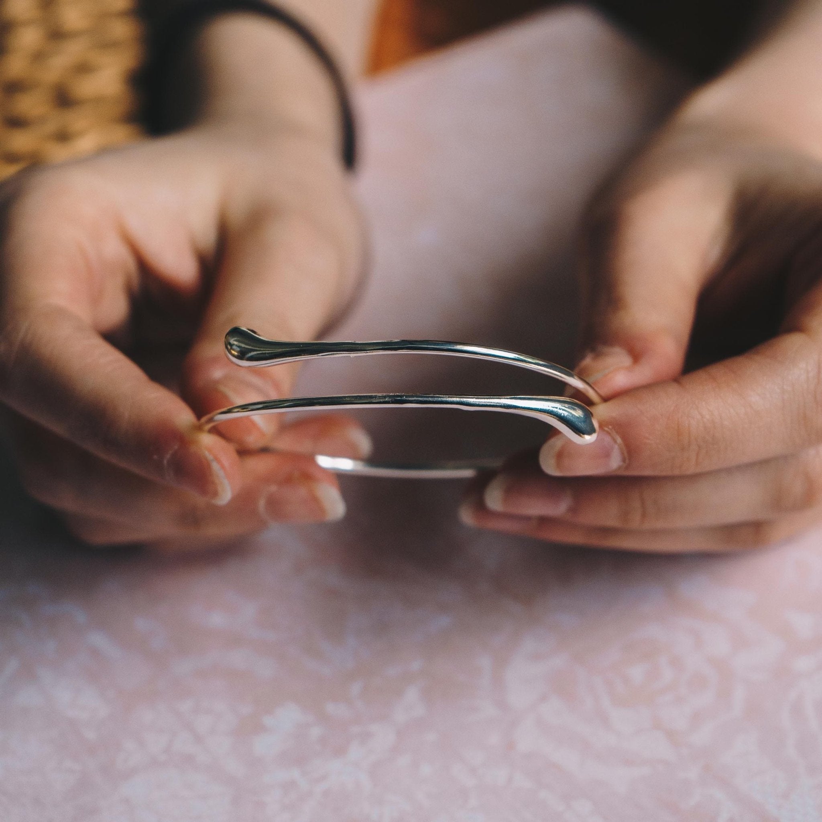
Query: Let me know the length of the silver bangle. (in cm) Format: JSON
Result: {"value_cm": 6.1}
